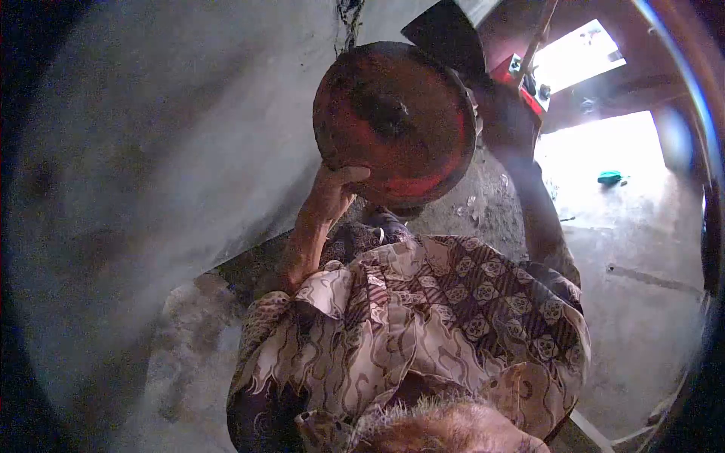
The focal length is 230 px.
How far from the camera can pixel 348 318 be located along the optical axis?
24.3 cm

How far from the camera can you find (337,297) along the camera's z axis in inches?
11.22

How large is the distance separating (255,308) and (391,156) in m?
0.333

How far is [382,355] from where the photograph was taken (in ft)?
0.664

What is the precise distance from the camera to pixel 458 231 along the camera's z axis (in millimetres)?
2616

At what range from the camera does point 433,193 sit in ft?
1.340

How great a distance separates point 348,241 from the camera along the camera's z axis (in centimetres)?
58.7

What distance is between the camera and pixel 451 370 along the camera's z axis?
166 mm

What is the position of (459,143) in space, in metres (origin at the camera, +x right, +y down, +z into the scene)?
(0.184, -0.177, 0.394)

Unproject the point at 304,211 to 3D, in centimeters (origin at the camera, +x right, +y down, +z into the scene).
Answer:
(-9.4, -4.0, 36.6)

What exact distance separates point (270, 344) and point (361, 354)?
0.113 metres

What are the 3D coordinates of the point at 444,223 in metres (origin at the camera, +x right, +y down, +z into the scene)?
(0.972, -0.147, 2.680)

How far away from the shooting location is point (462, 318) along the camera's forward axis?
24.0 centimetres

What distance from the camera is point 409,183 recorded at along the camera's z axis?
15.41 inches
